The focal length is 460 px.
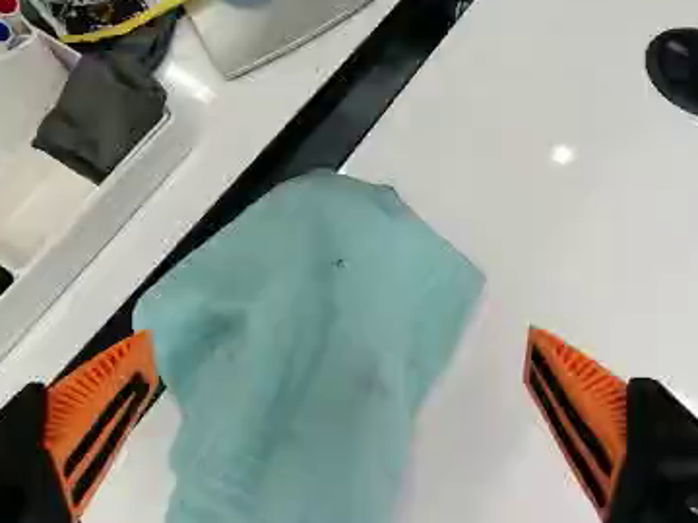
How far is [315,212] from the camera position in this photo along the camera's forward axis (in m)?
0.258

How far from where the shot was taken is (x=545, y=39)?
1.195ft

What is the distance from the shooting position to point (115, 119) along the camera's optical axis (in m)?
0.310

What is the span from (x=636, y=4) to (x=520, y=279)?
273mm

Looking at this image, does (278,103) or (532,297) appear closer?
(532,297)

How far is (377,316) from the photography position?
23.9 centimetres

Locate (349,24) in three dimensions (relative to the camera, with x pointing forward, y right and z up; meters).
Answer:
(0.415, 0.000, 0.219)

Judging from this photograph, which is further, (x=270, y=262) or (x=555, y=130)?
(x=555, y=130)

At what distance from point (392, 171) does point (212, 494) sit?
0.219 metres

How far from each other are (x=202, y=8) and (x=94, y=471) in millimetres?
402

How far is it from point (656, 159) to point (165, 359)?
0.348 m

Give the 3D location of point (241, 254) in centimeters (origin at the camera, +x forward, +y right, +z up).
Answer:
(24.5, -5.8, 0.4)

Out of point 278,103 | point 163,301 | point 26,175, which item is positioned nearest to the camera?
point 163,301

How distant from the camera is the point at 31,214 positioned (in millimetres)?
321

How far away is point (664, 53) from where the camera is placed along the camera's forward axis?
0.363m

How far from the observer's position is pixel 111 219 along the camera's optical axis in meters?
0.327

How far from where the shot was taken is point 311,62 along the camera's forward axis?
40.0 centimetres
